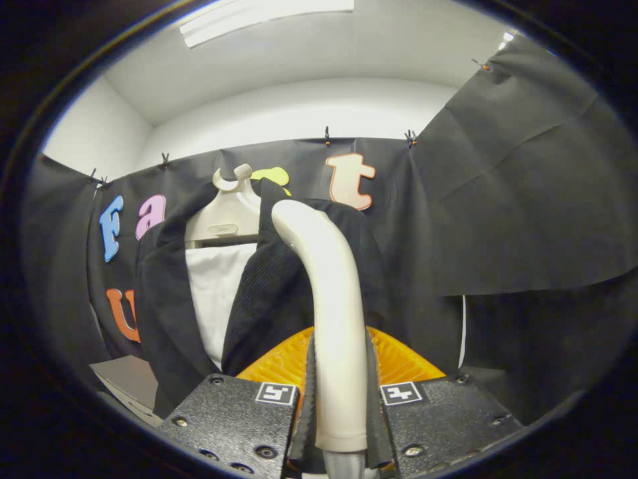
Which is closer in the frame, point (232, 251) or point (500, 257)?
point (232, 251)

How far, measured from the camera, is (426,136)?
2.330ft

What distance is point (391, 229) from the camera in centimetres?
80.8

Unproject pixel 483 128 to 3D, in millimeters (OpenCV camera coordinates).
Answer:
(452, -374, 385)

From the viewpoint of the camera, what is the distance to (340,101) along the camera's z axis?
961mm

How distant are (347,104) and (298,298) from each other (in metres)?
1.194

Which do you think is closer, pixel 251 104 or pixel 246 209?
pixel 246 209

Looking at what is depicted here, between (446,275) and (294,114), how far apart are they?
1.121m

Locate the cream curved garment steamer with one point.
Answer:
(327, 293)

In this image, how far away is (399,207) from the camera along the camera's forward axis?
82.8 centimetres

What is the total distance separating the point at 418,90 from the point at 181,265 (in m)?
1.635

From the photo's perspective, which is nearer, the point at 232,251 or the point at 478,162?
the point at 232,251

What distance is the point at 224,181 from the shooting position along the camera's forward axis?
310 millimetres

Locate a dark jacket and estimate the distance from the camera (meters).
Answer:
(284, 293), 0.234 meters

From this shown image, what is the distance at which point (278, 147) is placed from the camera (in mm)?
854

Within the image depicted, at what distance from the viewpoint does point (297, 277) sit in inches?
9.52

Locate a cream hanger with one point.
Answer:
(224, 216)

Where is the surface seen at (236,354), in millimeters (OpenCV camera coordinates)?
(-101, 152, 203)

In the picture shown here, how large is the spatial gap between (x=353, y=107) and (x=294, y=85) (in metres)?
0.484

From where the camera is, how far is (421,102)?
959 mm
